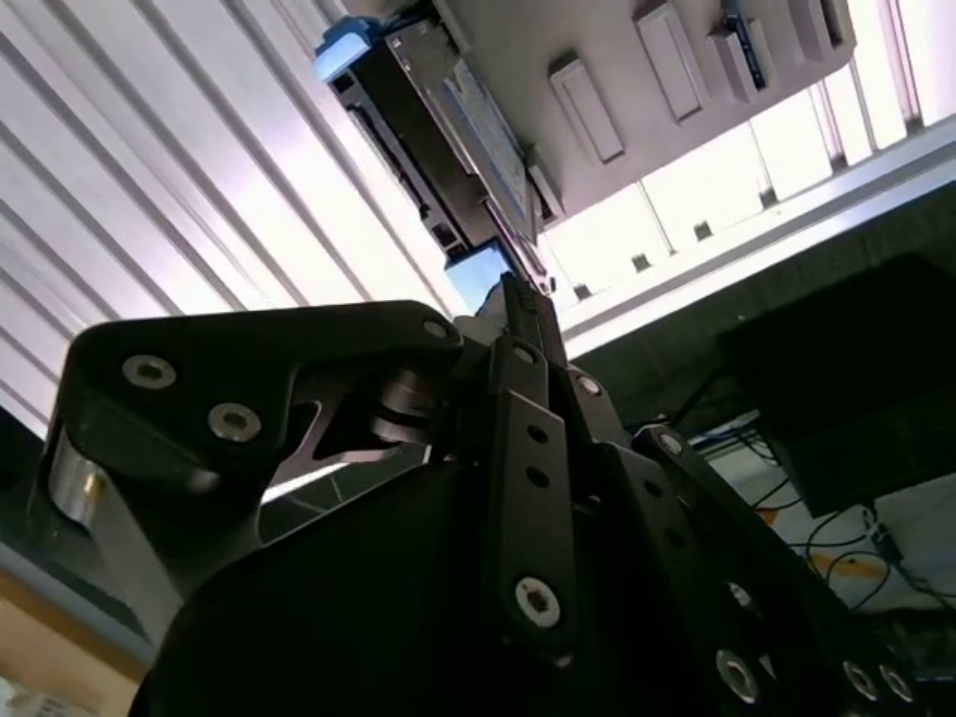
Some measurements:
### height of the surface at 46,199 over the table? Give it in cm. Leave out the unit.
0.0

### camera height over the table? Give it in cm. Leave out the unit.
34.0

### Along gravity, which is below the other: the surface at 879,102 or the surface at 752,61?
surface at 879,102

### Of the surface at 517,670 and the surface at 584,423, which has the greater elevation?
surface at 517,670

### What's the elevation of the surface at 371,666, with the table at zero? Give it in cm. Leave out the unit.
30.6

